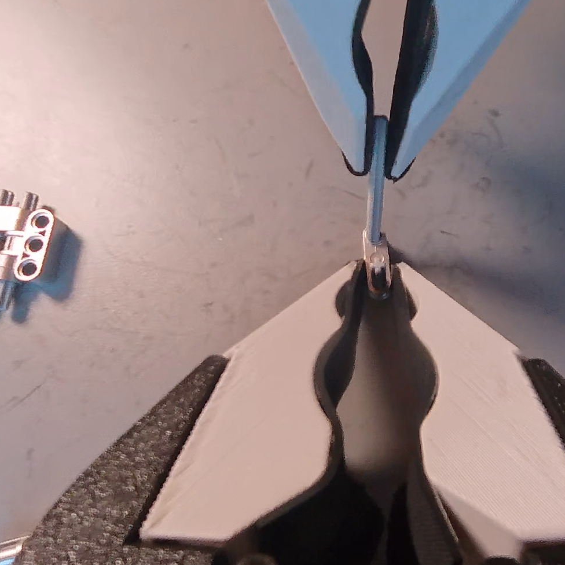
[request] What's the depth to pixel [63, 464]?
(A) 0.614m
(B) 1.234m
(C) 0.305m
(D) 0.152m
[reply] D
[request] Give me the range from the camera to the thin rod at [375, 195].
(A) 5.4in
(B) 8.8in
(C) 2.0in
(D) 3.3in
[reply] A
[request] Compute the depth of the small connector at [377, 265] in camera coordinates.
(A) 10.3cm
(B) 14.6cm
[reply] B
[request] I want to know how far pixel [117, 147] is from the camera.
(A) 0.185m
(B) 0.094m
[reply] A
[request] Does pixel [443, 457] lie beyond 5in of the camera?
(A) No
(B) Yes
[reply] A
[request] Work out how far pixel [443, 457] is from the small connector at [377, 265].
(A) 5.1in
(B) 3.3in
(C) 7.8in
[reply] B
